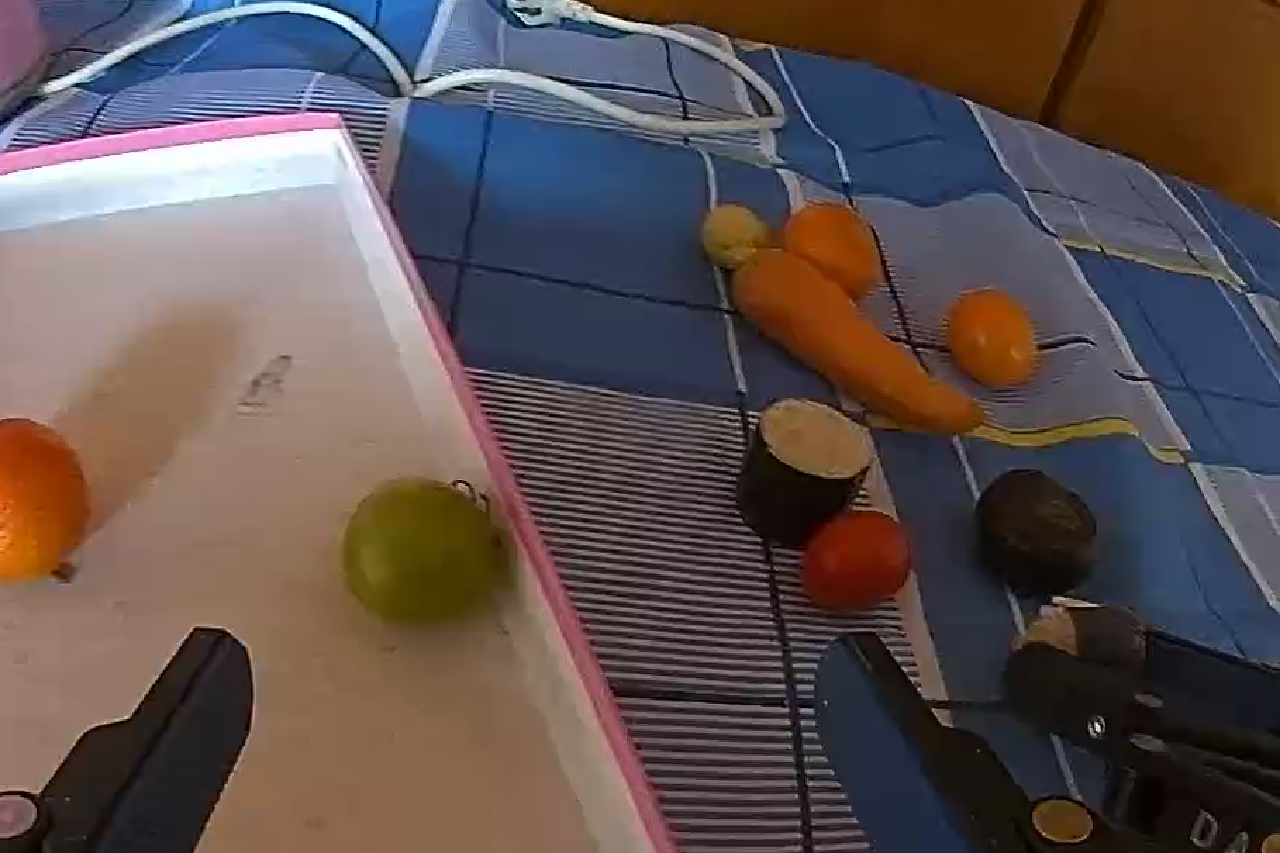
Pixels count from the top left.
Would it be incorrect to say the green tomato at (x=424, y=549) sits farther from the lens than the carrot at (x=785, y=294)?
Yes.
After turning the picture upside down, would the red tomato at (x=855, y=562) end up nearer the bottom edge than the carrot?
No.
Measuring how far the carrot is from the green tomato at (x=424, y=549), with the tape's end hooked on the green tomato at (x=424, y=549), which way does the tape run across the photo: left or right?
Right.
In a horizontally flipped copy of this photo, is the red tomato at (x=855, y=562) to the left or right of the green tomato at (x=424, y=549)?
Left.
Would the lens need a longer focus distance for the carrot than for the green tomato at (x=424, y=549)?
Yes.
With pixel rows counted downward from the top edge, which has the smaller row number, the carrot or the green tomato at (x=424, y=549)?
The carrot.
